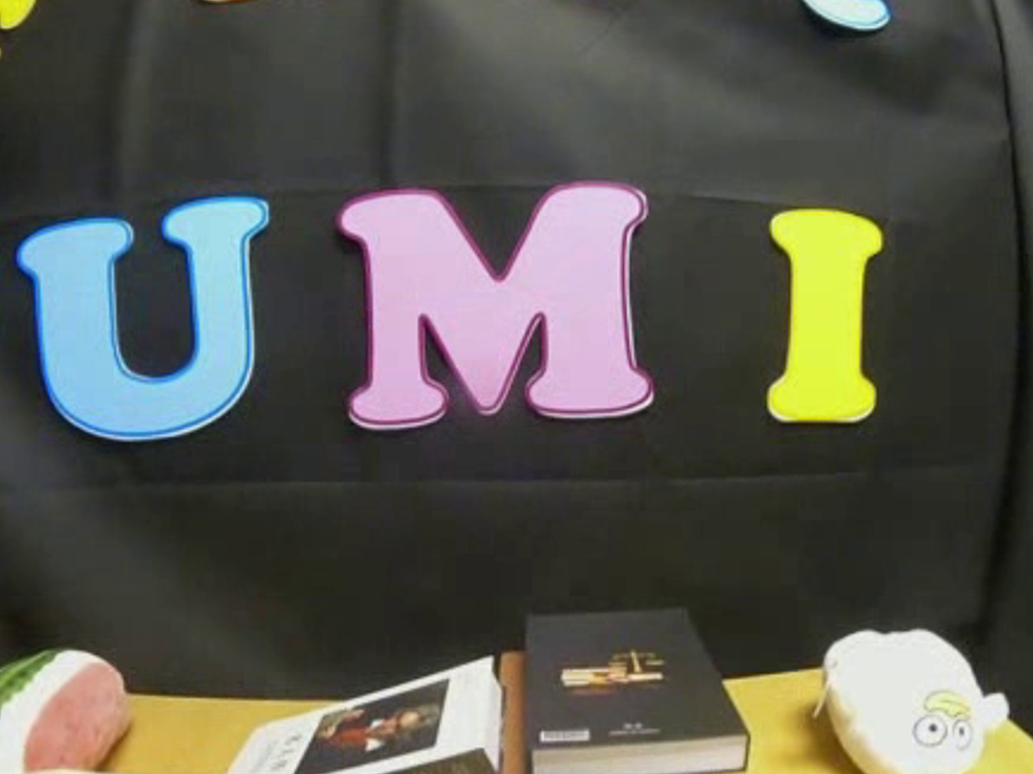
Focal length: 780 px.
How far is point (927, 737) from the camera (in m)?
0.57
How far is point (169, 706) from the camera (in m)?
0.82
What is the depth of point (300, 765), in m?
0.60
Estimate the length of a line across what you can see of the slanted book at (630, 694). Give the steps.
Physical size ≈ 16.6 cm
Edges: (526, 700), (725, 690)
Apparent size = √((725 - 526)² + (700 - 690)²) = 199 px
